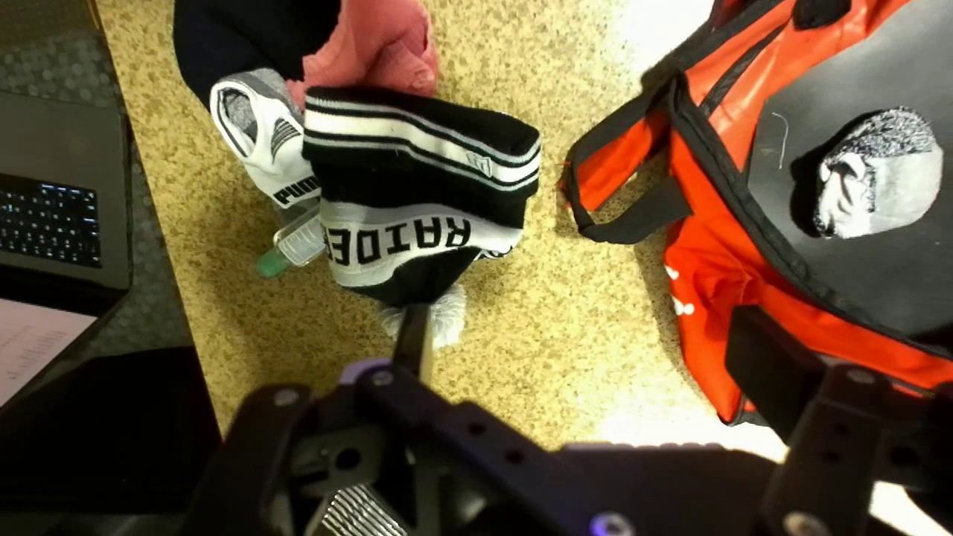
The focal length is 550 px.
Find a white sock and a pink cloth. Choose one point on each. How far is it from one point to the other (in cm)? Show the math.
White sock: at (881, 168), depth ≈ 40.8 cm
Pink cloth: at (378, 50), depth ≈ 44.1 cm
Difference in the image plane ≈ 39.5 cm
Depth difference = 44.1 - 40.8 = 3.3 cm
Straight-line distance = √(difference in the image plane² + depth difference²) = √(39.5² + 3.3²) = 39.6 cm
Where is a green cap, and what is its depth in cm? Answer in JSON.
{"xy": [272, 263], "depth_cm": 53.2}
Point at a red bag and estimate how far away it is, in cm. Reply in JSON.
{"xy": [732, 263], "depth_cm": 42.4}
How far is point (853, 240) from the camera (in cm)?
48.2
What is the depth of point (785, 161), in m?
0.465
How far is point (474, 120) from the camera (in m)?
0.437
